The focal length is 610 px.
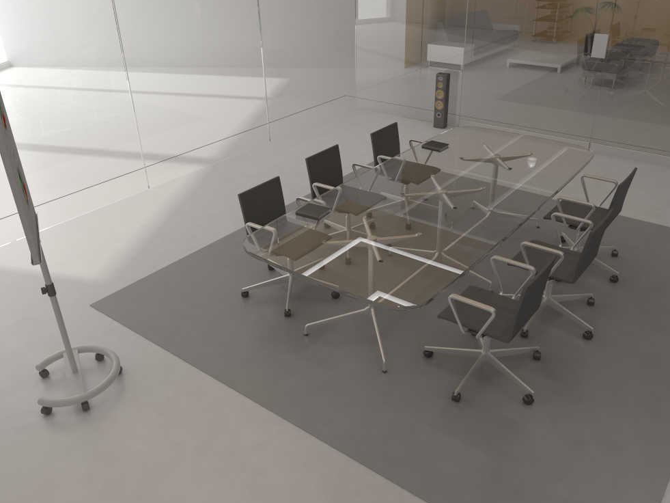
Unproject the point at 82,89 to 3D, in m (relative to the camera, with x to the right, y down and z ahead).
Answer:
(-2.33, -1.49, 5.61)

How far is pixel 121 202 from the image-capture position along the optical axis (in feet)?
20.4

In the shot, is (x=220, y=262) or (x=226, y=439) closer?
(x=226, y=439)

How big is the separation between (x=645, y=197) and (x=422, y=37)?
140 inches

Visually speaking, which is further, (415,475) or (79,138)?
(79,138)

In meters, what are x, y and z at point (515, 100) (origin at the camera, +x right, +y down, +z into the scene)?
(2.23, -1.86, 7.44)

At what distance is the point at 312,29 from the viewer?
782 centimetres

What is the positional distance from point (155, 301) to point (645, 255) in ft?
12.9

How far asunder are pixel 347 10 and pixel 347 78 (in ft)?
3.00

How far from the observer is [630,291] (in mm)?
4490

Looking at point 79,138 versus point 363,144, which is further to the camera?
point 363,144

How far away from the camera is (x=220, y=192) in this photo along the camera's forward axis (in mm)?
6369

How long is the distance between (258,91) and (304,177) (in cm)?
146

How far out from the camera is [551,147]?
5.18 m

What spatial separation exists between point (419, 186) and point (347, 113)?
4618 mm

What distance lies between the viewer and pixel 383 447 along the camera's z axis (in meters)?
3.24

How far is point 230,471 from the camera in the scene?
314 cm

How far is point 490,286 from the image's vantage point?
178 inches

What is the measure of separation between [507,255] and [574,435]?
2.00m

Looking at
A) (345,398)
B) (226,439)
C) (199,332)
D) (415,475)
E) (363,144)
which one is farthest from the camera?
(363,144)

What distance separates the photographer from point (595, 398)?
138 inches

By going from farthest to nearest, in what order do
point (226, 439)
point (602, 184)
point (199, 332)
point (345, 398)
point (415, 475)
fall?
point (602, 184)
point (199, 332)
point (345, 398)
point (226, 439)
point (415, 475)

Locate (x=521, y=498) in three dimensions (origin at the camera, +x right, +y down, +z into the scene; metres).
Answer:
(0.90, 1.20, 2.93)
